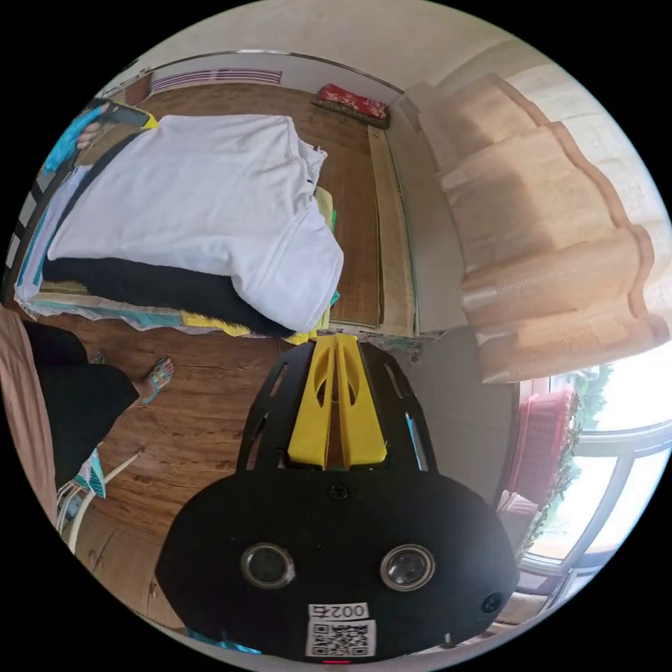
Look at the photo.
Along the camera's viewing axis, the spot at pixel 369,439 is 2.5 in out.
The spot at pixel 220,364 lies at roughly 41.0 in from the camera.
The direct distance between the spot at pixel 395,296 and the spot at pixel 447,368 works out to 18.2 in.
The spot at pixel 220,364 and the spot at pixel 369,439 are 47.9 in apart.
In this image, the depth of the spot at pixel 483,387 is roughly 28.4 in.
